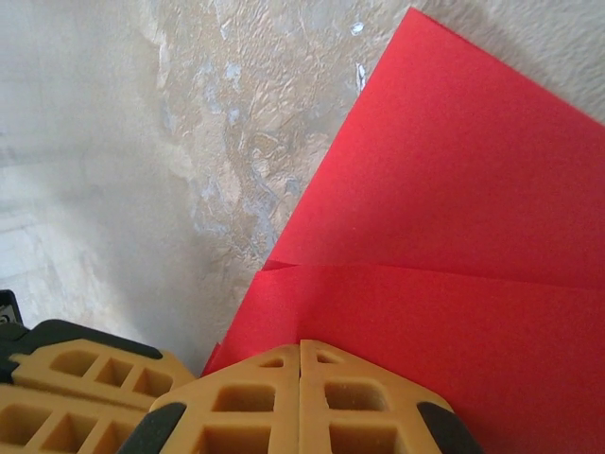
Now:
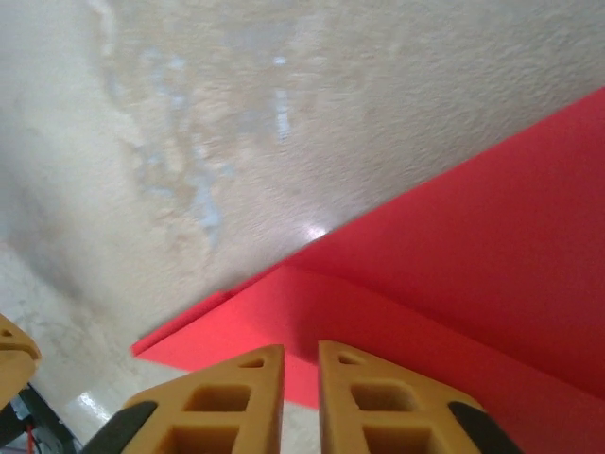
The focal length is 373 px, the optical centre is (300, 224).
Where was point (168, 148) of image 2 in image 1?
[224, 173]
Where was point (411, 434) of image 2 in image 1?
on the gripper
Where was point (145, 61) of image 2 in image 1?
[198, 80]
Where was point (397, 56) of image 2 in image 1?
out of view
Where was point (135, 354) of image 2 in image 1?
hidden
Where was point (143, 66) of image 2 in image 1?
[196, 86]
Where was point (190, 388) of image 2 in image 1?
on the gripper
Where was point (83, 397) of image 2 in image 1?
out of view
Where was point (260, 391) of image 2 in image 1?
on the gripper
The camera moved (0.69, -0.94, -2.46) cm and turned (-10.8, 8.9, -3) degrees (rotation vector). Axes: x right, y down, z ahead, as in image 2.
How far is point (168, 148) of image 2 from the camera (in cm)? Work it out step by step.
Match in image 1: (224, 173)
Lens distortion: small
Without the rotation = (224, 173) rotated by (10.8, -8.9, 3) degrees = (161, 88)
Parallax in y = 88 - 148 = -60 px
Pixels from centre = 88 - 224 = -136 px
Depth = (focal length · move down - pixels from centre · move ahead) / parallax = (373 · (-0.94) - (-136) · (-2.46)) / (-60) = (-350.62 - 334.56) / (-60) = -685.18 / (-60) = 11.4 cm
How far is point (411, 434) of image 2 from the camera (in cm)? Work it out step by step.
Match in image 1: it moves with the camera, so can't triangulate
Depth ≈ 5.9 cm
